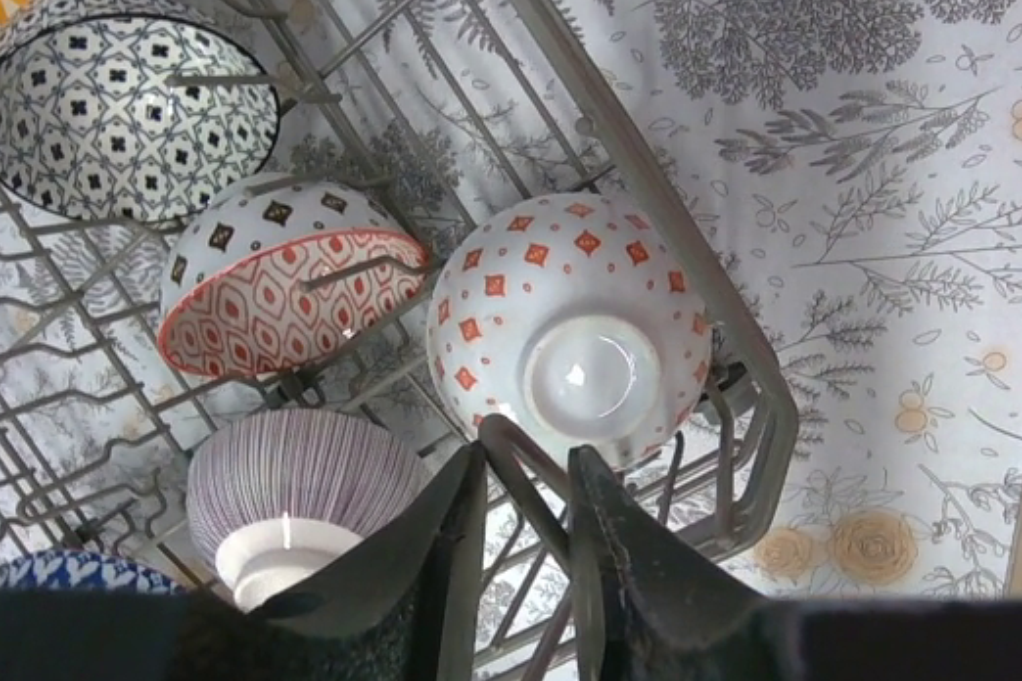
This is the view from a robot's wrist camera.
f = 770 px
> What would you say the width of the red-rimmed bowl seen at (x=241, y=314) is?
about 107 mm
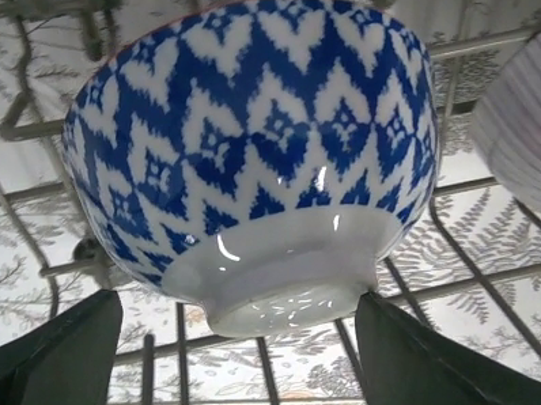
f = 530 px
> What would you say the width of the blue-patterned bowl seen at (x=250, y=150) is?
about 97 mm
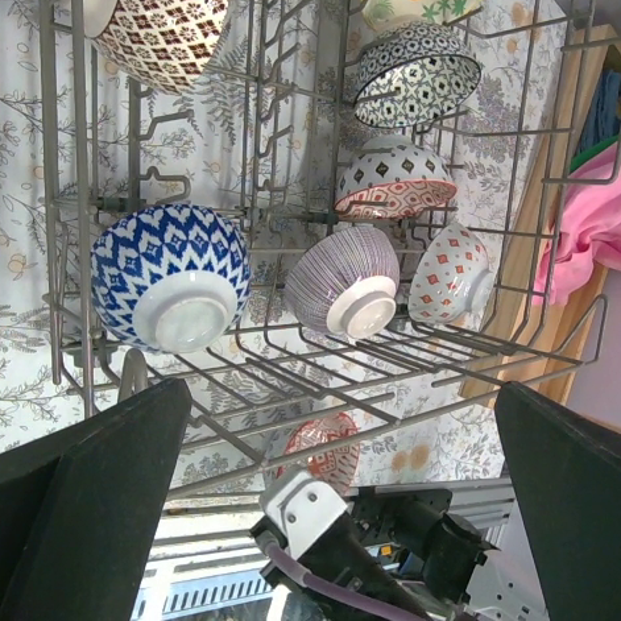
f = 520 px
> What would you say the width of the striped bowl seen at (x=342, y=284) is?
about 96 mm
